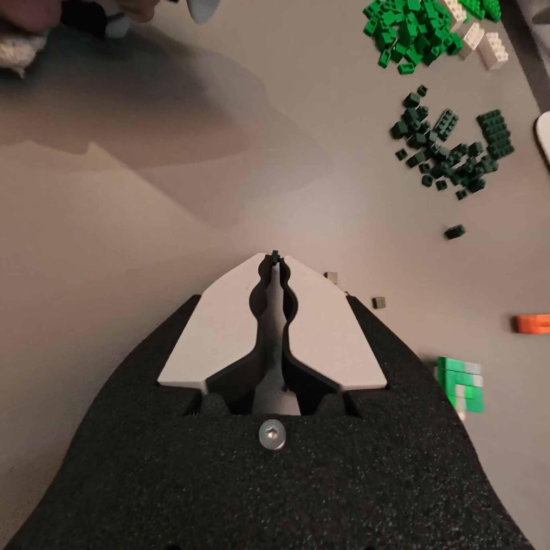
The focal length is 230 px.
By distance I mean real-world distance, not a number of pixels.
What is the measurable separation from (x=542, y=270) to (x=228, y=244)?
0.977 feet

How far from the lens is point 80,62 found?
141 mm

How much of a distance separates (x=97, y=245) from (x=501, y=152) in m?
0.352

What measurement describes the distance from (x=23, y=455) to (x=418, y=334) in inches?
9.35

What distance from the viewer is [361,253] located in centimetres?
17.2

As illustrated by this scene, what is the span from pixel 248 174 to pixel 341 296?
11.1 cm

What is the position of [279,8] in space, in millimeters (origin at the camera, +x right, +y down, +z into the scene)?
(4, -217, 188)

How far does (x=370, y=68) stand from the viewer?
0.669 ft

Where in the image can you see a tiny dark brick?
(275, 255)

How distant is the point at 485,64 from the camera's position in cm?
24.9

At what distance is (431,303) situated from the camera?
0.597 ft

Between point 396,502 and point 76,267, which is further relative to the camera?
point 76,267

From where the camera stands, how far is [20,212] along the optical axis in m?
0.121

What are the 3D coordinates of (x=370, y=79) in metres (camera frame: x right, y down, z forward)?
(0.084, -0.171, 0.202)

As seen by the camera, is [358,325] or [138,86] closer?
[358,325]

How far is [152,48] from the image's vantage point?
155mm

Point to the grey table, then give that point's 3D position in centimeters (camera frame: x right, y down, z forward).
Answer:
(149, 267), at (-7.3, -0.4, 13.3)

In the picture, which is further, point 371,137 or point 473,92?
point 473,92

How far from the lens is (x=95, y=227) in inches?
5.09
